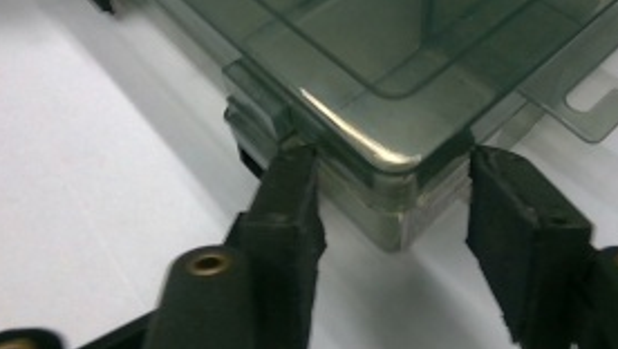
<question>Say the depth of the spot at (x=227, y=211).
[A] 14.3 cm
[B] 26.1 cm</question>
<answer>[A] 14.3 cm</answer>
<question>how far between the spot at (x=34, y=57) and the spot at (x=569, y=314)
[A] 28.0 cm
[B] 19.6 cm
[C] 40.1 cm
[D] 57.3 cm</question>
<answer>[B] 19.6 cm</answer>
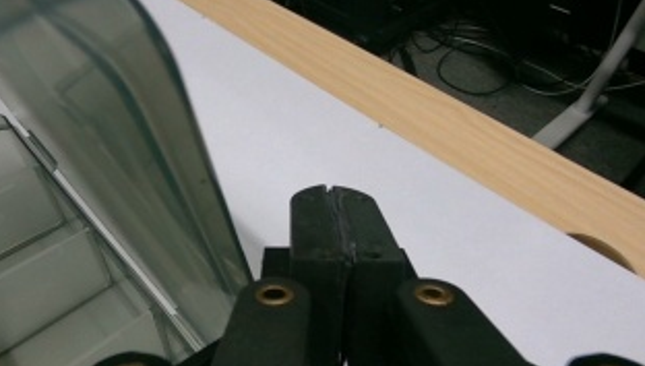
<question>Say the depth of the spot at (x=625, y=100).
[A] 87.0 cm
[B] 160.3 cm</question>
<answer>[B] 160.3 cm</answer>
<question>how far between the spot at (x=612, y=100) and the spot at (x=598, y=162)
[A] 70.1 cm
[B] 36.9 cm</question>
<answer>[B] 36.9 cm</answer>
